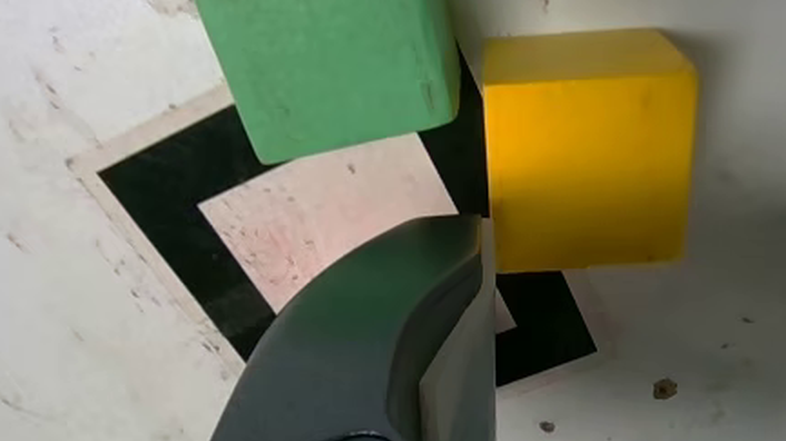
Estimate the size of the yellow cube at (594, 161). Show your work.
Actual size ≈ 4.8 cm
Edge pixels: (587, 34), (601, 264)
Size in the image = √((601 − 587)² + (264 − 34)²) = 230 px
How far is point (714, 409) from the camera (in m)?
0.22
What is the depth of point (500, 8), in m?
0.16
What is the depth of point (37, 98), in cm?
17.1
